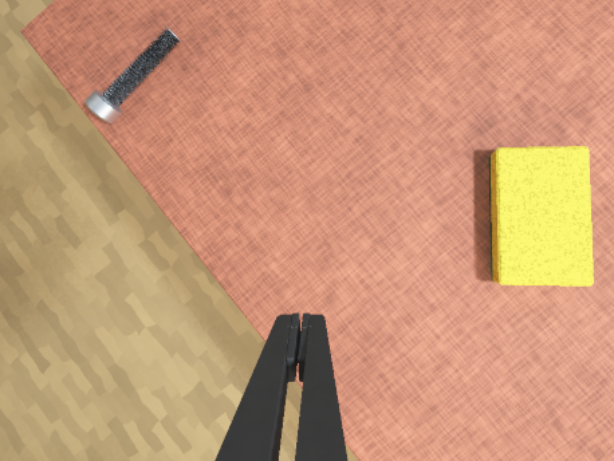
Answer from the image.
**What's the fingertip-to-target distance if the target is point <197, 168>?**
approximately 14.6 in

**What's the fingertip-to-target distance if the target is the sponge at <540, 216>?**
approximately 12.6 in

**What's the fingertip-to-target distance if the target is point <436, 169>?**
approximately 13.2 in

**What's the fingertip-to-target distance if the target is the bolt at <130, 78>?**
approximately 16.3 in

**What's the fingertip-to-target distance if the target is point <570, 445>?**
approximately 15.4 in

